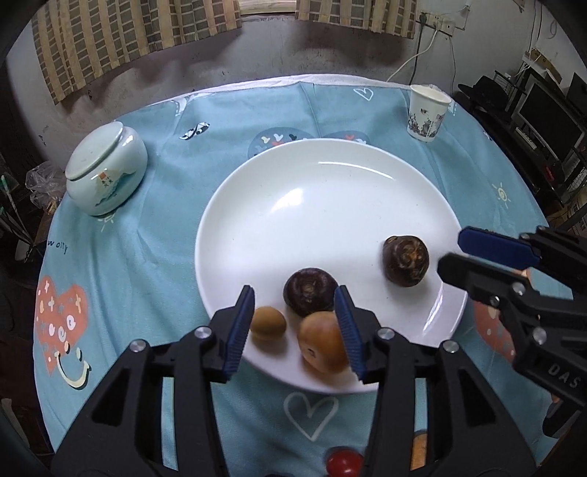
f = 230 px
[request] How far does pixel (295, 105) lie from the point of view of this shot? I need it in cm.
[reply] approx. 33 cm
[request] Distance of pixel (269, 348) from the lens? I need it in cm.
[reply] approx. 15 cm
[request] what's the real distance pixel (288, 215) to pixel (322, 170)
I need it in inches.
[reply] approx. 3 in
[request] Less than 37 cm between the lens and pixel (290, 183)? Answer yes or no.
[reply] yes
